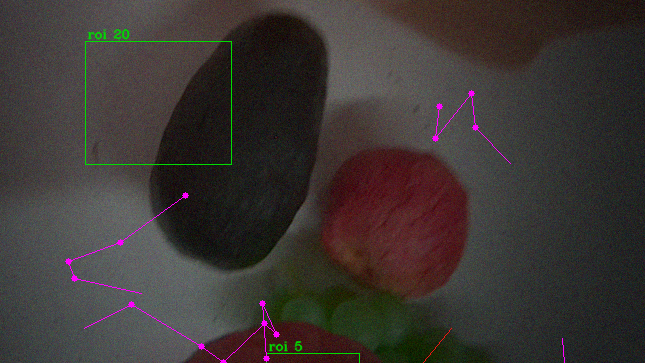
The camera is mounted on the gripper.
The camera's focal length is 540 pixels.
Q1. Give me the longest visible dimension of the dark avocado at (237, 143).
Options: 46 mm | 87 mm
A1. 87 mm

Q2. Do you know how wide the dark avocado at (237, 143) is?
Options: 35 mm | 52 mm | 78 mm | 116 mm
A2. 52 mm

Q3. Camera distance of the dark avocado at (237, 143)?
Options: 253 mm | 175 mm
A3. 175 mm

